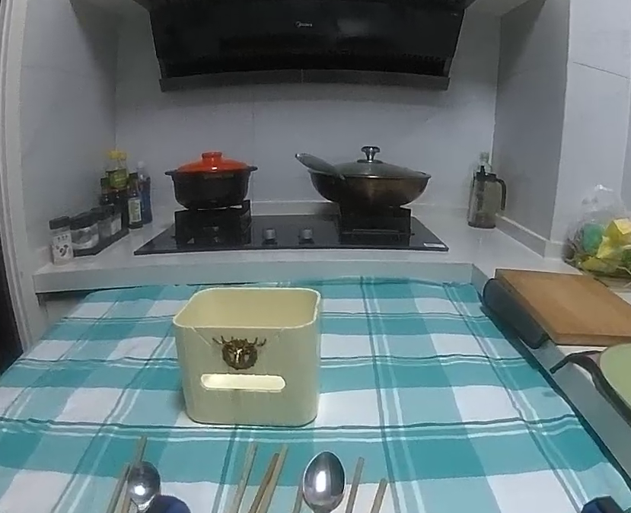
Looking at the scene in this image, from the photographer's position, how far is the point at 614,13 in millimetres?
888

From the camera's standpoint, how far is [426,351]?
0.690 m

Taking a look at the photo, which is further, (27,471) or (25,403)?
(25,403)

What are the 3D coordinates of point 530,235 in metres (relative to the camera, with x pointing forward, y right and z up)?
(1.146, 0.558, 0.073)

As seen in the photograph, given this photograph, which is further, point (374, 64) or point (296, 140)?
point (296, 140)

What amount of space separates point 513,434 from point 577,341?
18.1cm

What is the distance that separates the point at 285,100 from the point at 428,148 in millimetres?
486

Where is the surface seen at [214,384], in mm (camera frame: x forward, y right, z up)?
(503, -116, -139)

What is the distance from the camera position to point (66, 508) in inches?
14.50

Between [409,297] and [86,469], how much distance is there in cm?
67.9

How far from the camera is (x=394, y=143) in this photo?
148.4 centimetres

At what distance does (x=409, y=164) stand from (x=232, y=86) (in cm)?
62.9

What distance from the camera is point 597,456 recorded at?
41.6 centimetres

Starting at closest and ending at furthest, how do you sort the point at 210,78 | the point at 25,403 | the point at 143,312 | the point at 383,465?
the point at 383,465, the point at 25,403, the point at 143,312, the point at 210,78

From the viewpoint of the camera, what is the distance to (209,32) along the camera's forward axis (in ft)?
4.040

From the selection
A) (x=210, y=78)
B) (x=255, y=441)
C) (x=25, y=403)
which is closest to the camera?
(x=255, y=441)

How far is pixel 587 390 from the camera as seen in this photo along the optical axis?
0.472 m

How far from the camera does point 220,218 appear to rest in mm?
1241

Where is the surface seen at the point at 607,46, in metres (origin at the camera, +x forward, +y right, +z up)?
(0.916, 0.676, 0.569)

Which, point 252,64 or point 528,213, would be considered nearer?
point 528,213

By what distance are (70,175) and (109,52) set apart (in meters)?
0.470

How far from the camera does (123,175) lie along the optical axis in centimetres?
137.5

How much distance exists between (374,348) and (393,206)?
1.885 feet
